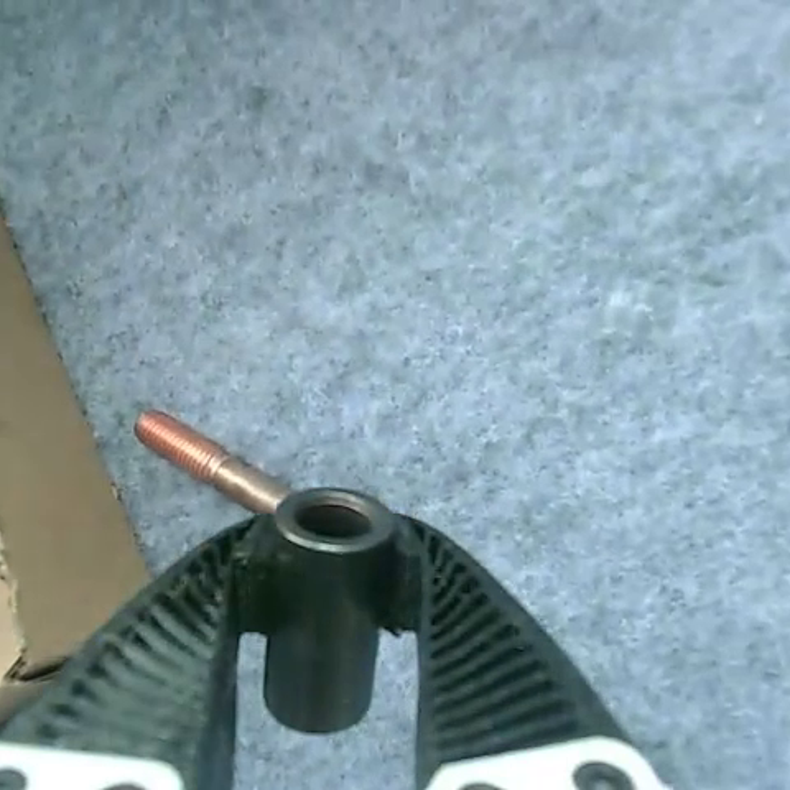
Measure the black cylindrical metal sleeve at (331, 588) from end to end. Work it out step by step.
Actual size ~ 3.9 cm
Edges: (323, 731), (337, 489)
Size in the image = sqrt((337 - 323)**2 + (731 - 489)**2) = 242 px
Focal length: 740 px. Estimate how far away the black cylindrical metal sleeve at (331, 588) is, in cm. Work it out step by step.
Distance = focal length * actual size / size in the image = 740 * 3.9 / 242 = 11.9 cm
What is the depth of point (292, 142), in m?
0.192
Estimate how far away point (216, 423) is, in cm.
19.2
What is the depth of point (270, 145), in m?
0.194
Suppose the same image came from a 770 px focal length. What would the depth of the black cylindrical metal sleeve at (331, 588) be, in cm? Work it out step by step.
Distance = focal length * actual size / size in the image = 770 * 3.9 / 242 = 12.4 cm
